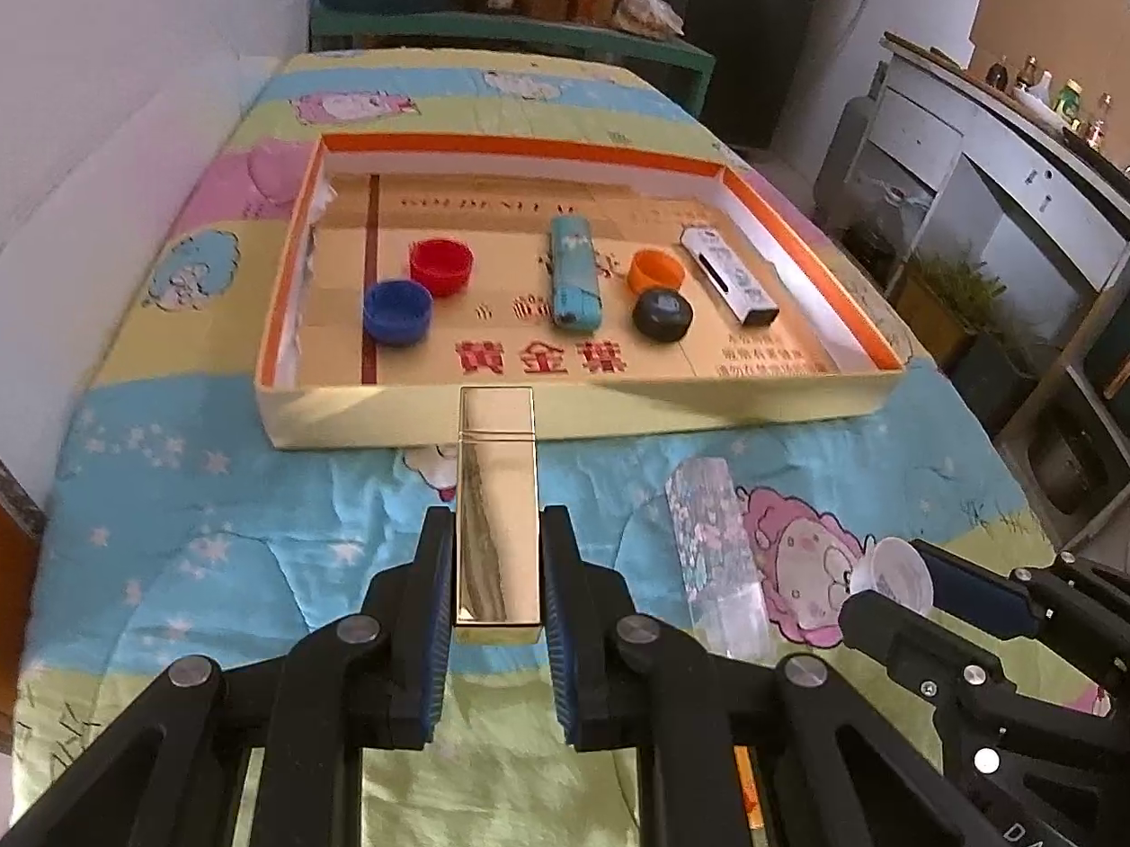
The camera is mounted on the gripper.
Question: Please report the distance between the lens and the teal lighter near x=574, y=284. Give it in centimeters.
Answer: 26.3 centimeters

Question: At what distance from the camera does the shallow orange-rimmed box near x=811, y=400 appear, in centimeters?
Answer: 22.6 centimeters

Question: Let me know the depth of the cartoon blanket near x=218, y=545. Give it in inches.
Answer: 6.4 inches

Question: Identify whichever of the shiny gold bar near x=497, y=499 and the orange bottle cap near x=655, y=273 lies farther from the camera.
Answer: the orange bottle cap

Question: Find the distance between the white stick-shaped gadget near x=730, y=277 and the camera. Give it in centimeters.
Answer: 29.2 centimeters

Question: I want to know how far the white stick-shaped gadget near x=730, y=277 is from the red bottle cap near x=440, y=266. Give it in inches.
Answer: 6.4 inches

